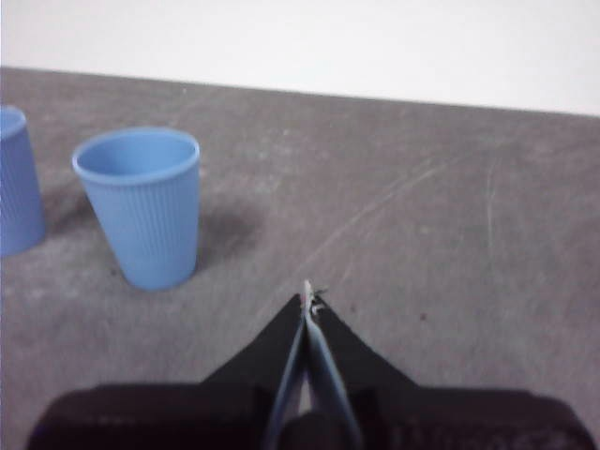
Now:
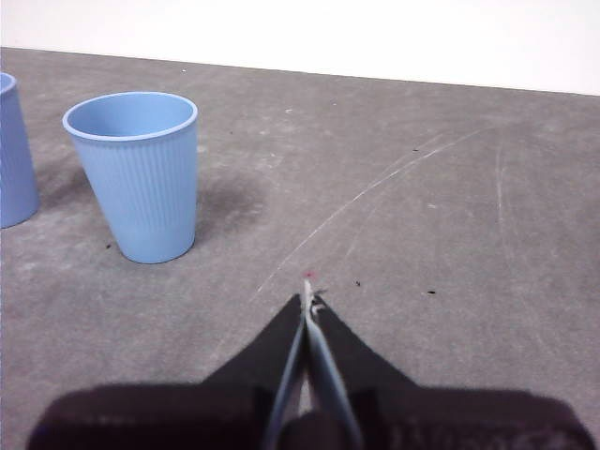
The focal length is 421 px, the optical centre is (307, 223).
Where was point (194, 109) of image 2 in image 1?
[196, 148]
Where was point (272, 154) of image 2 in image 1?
[270, 177]
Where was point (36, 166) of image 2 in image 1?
[42, 191]
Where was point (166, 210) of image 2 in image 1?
[169, 240]
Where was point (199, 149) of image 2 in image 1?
[200, 173]
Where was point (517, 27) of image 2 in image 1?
[508, 50]
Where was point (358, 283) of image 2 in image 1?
[353, 308]
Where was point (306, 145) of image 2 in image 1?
[303, 168]
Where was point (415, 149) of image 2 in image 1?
[409, 171]
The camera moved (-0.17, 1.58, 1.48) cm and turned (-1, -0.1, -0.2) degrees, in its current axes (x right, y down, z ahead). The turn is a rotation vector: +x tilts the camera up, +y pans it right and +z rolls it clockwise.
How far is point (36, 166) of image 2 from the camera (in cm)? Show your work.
Match in image 1: (42, 191)
Lens distortion: small
Corrected for the turn = (42, 191) rotated by (1, 0.1, 0.2) degrees = (43, 183)
Shift in y = 183 − 166 = 17 px
Pixels from centre = 183 − 223 = -40 px
Depth = (focal length × move down − pixels from centre × move ahead) / shift = (421 × 1.58 − (-40) × 1.48) / 17 = (665.18 − (-59.2)) / 17 = 724.38 / 17 = 42.6 cm
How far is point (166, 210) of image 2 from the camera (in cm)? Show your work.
Match in image 1: (169, 240)
Lens distortion: small
Corrected for the turn = (169, 240) rotated by (1, 0.1, 0.2) degrees = (170, 232)
Shift in y = 232 − 210 = 22 px
Pixels from centre = 232 − 223 = 9 px
Depth = (focal length × move down − pixels from centre × move ahead) / shift = (421 × 1.58 − 9 × 1.48) / 22 = (665.18 − 13.32) / 22 = 651.86 / 22 = 29.6 cm
